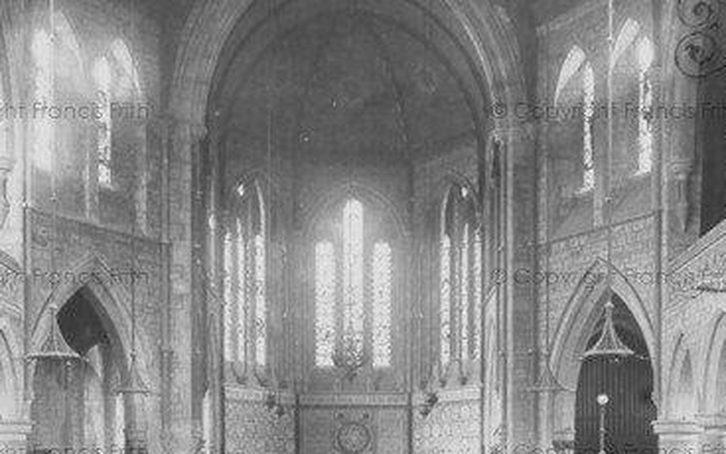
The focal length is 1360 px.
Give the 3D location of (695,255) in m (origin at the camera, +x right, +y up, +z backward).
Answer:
(5.69, -0.49, -23.23)

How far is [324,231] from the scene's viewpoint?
42.7 m

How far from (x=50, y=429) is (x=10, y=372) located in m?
7.27

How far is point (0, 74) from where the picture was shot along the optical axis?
80.9ft

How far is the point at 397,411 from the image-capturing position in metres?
41.4

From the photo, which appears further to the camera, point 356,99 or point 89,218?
point 356,99

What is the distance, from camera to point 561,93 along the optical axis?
31461 mm

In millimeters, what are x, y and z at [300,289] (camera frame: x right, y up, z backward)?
(-1939, -1939, -42226)

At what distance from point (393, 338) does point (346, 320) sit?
1.59 m

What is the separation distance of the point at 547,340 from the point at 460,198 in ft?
34.7

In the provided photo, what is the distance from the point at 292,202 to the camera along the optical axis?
42.1 m

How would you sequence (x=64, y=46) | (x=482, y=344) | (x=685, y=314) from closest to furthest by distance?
(x=685, y=314)
(x=64, y=46)
(x=482, y=344)

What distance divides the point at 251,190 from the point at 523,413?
1290cm

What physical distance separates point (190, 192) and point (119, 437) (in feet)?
24.1

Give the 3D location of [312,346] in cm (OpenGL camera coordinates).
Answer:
(-157, -374, -4232)

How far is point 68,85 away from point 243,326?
12.9 meters

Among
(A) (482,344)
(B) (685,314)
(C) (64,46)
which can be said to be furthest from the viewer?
(A) (482,344)

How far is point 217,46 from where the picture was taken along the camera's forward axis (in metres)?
31.9

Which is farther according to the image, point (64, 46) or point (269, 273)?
point (269, 273)

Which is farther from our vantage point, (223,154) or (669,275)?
(223,154)

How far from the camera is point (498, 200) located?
33.9 m

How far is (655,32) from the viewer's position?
2673 cm

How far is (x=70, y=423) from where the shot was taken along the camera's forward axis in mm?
32209
